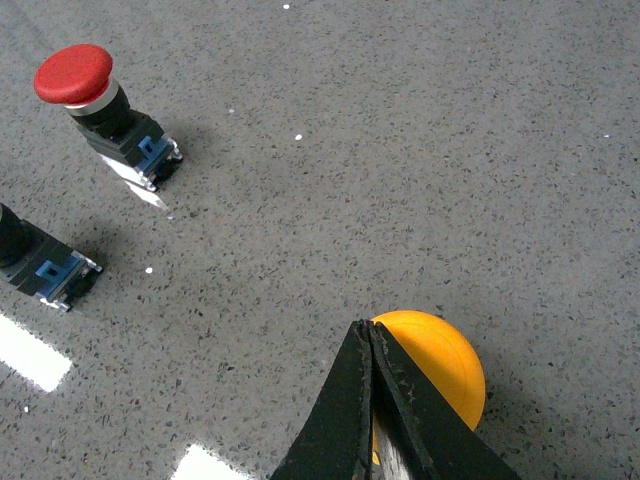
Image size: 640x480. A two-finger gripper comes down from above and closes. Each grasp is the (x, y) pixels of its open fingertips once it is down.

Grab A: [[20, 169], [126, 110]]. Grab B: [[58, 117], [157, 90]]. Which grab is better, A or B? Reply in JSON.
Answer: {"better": "B", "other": "finger_hits_object"}

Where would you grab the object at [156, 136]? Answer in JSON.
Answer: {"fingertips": [[55, 145], [153, 83]]}

